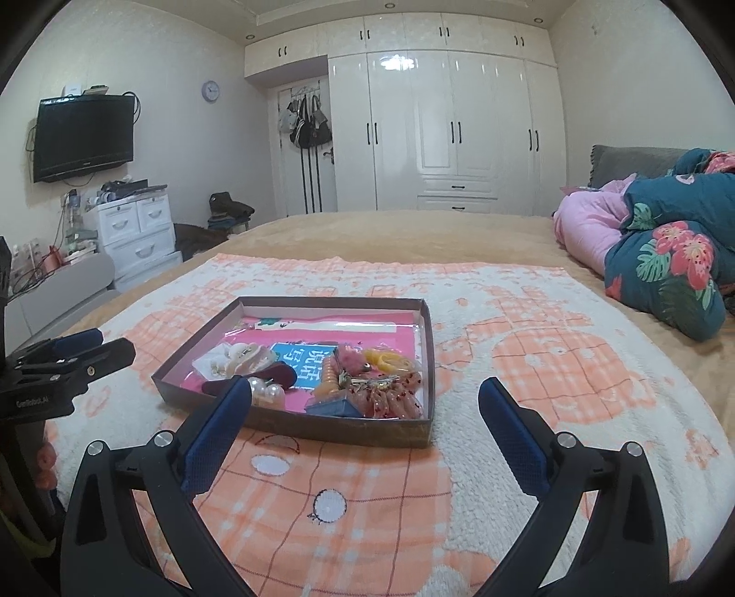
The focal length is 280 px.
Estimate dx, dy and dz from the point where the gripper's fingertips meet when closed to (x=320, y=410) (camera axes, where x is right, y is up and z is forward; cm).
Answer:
(-3.7, -5.4, 9.1)

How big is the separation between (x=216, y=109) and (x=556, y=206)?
345.1 cm

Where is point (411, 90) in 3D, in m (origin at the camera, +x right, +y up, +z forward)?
(0.443, 1.987, 2.084)

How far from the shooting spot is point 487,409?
9.5 cm

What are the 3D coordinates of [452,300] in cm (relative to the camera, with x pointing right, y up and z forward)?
(14.7, 0.3, 45.7)

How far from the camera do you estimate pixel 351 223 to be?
1277mm

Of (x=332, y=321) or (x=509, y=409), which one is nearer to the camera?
(x=509, y=409)

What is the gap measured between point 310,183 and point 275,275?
9.552 feet

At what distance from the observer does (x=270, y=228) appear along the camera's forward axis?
133.1 cm

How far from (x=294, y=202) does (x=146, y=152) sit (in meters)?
2.086

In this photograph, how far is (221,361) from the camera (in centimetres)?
29.2

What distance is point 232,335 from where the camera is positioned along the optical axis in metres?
0.397

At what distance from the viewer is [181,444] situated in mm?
58

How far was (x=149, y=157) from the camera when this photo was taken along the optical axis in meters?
1.385

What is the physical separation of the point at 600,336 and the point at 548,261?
1.443 ft

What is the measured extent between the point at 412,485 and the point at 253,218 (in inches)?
125.73

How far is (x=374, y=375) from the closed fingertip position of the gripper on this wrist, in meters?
0.149

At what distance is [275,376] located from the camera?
0.276 meters

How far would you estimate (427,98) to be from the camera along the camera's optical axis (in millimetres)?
2091

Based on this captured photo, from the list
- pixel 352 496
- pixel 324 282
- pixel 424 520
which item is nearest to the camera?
pixel 424 520

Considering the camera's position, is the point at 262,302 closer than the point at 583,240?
Yes

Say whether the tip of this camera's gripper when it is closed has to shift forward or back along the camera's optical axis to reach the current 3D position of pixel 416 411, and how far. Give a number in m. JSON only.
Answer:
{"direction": "forward", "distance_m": 0.096}

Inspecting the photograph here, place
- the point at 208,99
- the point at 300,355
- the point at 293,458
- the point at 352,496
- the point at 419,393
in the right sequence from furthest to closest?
1. the point at 208,99
2. the point at 300,355
3. the point at 419,393
4. the point at 293,458
5. the point at 352,496

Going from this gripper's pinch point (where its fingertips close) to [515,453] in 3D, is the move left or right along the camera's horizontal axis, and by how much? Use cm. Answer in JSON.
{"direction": "right", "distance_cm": 4.6}

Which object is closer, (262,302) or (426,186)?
(262,302)

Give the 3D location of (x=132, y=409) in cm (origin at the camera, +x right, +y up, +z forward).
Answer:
(-27.7, -12.8, 23.3)

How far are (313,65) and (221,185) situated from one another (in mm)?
1647
